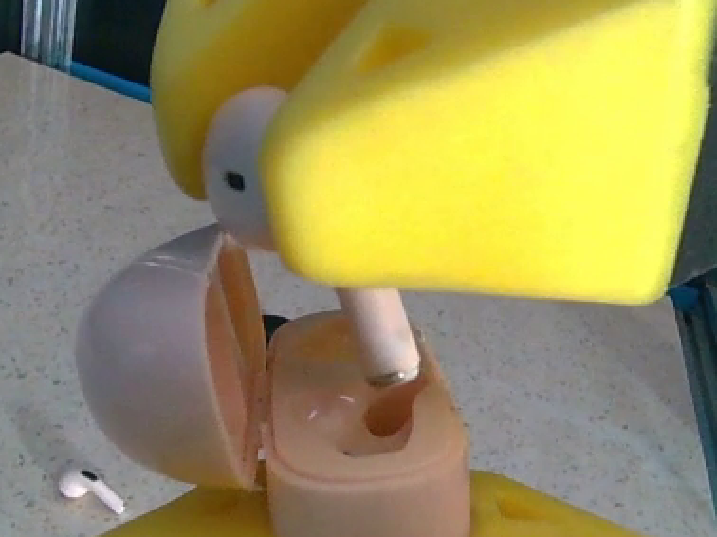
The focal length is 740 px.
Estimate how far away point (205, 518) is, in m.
0.073
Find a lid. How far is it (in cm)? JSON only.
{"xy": [165, 361], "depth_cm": 6.5}
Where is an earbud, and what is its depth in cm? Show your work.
Location: (241, 162)
Endpoints: (235, 237), (246, 89)
Size in the image = sqrt((246 - 235)^2 + (237 - 89)^2) = 148 px
Actual size ≈ 1.4 cm
Depth = focal length * actual size / size in the image = 740 * 1.4 / 148 = 7.0 cm
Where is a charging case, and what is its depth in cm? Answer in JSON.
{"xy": [365, 532], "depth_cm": 6.5}
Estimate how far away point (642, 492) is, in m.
0.421
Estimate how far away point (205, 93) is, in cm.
7.0
